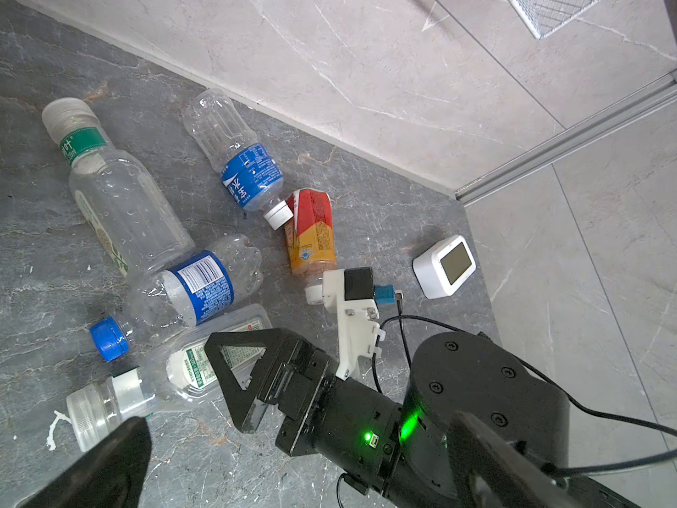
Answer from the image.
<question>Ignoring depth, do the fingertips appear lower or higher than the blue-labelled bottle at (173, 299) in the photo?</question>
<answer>Lower.</answer>
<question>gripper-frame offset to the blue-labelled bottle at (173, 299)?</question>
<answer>4.1 inches left, 2.2 inches down, 6.3 inches forward.</answer>
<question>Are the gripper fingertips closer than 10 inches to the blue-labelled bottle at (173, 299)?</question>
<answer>Yes.</answer>
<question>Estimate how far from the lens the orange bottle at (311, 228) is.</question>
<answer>14.8 inches.</answer>
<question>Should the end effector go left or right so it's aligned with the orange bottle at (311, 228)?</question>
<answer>Right.</answer>
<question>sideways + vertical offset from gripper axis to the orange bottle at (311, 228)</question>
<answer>0.7 inches right, 1.8 inches down.</answer>
